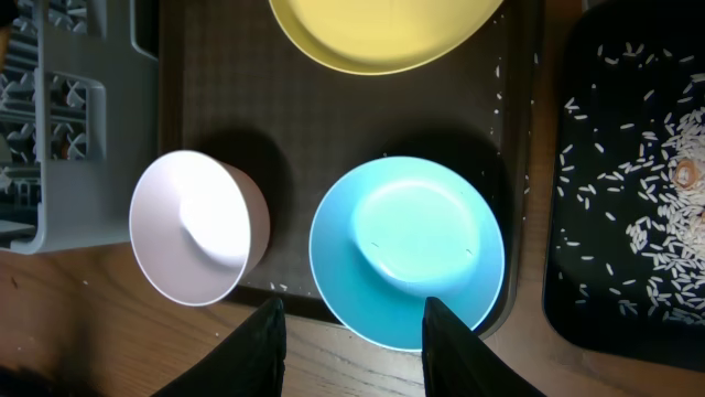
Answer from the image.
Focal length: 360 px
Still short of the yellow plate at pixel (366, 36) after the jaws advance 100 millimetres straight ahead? yep
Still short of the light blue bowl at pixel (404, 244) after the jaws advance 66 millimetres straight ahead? yep
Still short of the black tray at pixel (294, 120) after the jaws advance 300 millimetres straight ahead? nope
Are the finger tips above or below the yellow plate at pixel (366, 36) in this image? below
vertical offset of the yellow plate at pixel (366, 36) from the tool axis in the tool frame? 69 millimetres up
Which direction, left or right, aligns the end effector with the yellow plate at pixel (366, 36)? right
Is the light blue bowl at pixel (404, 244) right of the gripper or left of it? right
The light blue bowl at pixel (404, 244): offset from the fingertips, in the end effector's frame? 39 millimetres right; 68 millimetres down; 151 millimetres forward
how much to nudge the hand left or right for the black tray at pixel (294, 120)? 45 millimetres left
